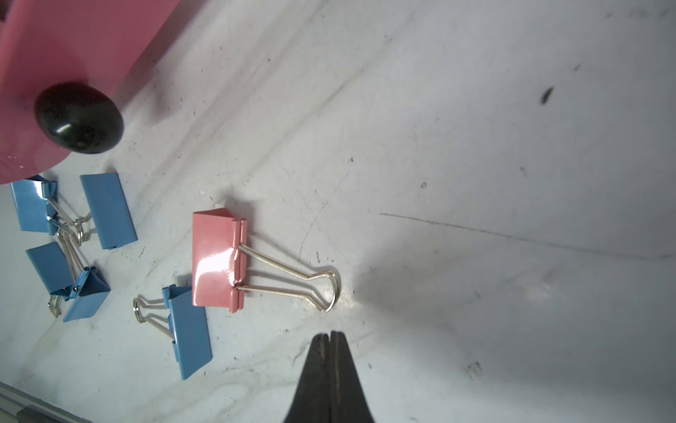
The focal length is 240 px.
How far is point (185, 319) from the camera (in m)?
0.147
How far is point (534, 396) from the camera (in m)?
0.088
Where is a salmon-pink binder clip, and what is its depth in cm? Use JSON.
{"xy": [221, 250], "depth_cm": 12.1}
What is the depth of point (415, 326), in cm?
10.2
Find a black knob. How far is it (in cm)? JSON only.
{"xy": [78, 116], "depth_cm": 10.9}
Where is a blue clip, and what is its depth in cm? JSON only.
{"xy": [102, 185], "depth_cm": 16.2}
